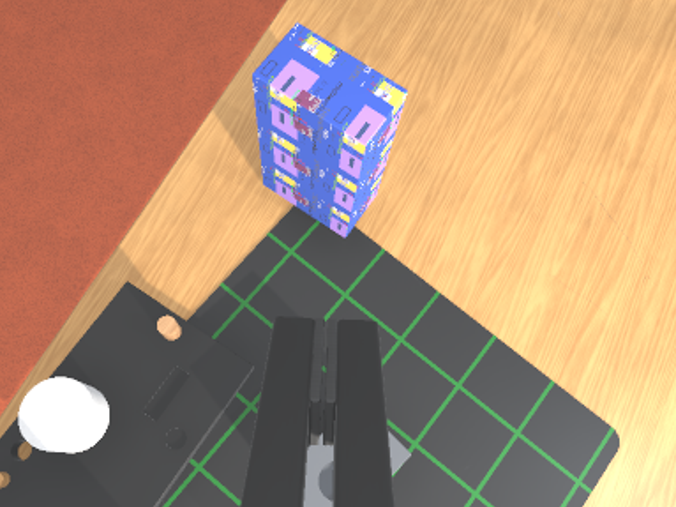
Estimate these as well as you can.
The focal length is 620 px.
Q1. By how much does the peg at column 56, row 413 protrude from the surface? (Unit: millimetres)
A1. 39 mm

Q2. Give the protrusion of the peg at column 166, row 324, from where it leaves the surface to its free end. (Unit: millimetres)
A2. 23 mm

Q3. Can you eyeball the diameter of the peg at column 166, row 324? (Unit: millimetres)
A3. 14 mm

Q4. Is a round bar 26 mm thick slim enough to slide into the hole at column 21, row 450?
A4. No

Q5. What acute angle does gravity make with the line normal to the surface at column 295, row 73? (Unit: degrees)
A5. 0°

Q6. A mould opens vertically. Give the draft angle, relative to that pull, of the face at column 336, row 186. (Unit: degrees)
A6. 0°

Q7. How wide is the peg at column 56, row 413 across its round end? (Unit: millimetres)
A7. 51 mm

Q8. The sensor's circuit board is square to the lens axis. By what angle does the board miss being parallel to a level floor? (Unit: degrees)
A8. 20°

